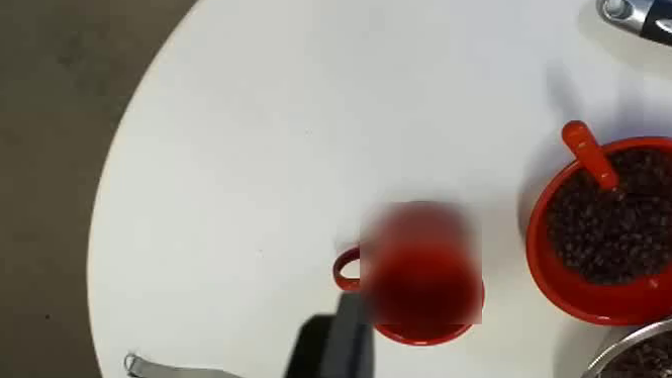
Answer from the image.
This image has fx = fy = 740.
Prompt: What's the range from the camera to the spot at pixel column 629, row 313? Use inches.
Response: The distance from the camera to the spot at pixel column 629, row 313 is 24 in.

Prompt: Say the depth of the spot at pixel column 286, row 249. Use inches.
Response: The spot at pixel column 286, row 249 has a depth from the camera of 25 in.

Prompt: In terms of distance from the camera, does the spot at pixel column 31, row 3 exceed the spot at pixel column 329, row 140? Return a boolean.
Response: True

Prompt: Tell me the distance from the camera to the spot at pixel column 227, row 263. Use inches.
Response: The camera sees the spot at pixel column 227, row 263 at a depth of 25 in.

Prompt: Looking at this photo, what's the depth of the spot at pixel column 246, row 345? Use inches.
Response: From the look of it, the spot at pixel column 246, row 345 is 27 in from the camera.

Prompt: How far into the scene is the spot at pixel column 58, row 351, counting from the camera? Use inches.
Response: Along the camera's viewing axis, the spot at pixel column 58, row 351 is 70 in out.

